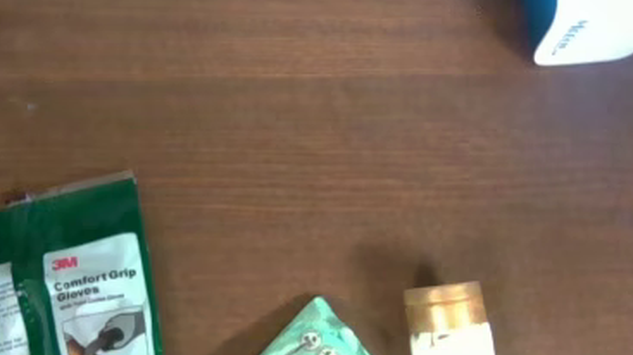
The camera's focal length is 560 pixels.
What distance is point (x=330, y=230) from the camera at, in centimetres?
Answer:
38.8 cm
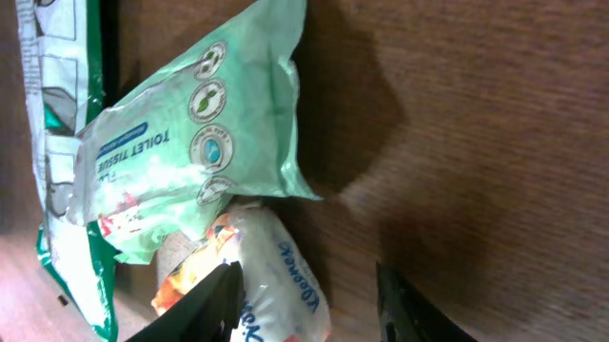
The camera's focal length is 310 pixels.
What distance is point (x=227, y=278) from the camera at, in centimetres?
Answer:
8.7 cm
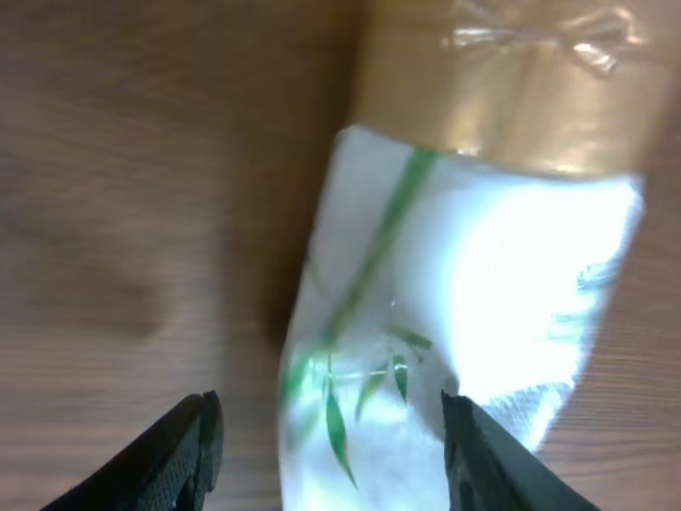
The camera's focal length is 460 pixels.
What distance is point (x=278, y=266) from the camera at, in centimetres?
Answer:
10.3 cm
